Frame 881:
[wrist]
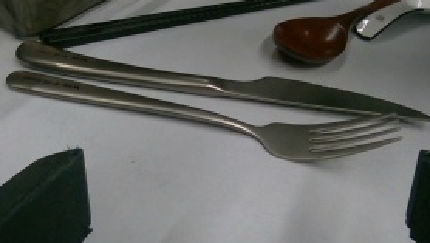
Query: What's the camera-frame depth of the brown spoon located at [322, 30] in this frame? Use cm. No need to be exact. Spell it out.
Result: Twenty-two centimetres
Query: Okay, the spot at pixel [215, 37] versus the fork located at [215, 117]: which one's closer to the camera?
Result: The fork located at [215, 117]
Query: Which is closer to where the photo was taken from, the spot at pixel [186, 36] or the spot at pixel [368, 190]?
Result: The spot at pixel [368, 190]
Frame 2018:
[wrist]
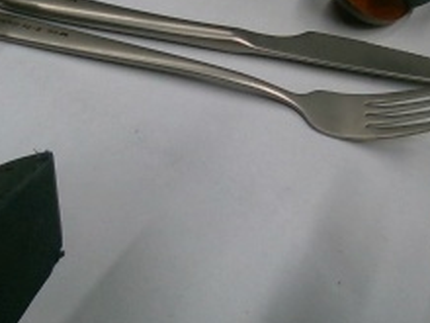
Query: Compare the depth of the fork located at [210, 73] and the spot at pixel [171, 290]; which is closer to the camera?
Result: The spot at pixel [171, 290]
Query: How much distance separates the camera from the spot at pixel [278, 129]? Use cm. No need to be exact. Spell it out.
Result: Sixteen centimetres
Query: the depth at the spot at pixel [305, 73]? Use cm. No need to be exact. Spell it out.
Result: Eighteen centimetres
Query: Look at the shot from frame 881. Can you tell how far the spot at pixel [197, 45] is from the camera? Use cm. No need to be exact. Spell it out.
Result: Twenty-two centimetres
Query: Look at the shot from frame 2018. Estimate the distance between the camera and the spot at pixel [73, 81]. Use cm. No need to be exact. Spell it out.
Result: Sixteen centimetres
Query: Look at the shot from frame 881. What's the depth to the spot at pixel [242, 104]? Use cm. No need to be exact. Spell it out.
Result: Eighteen centimetres
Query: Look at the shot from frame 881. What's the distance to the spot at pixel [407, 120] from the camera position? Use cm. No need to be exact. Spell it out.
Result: Nineteen centimetres
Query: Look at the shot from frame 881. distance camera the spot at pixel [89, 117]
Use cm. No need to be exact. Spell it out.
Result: Seventeen centimetres
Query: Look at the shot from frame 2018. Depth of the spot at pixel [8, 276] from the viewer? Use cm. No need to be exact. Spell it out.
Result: Seven centimetres
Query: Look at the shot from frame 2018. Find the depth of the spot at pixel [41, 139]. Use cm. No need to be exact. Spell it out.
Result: Fourteen centimetres
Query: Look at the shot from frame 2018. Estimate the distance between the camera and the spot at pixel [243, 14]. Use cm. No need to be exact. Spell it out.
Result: Twenty centimetres
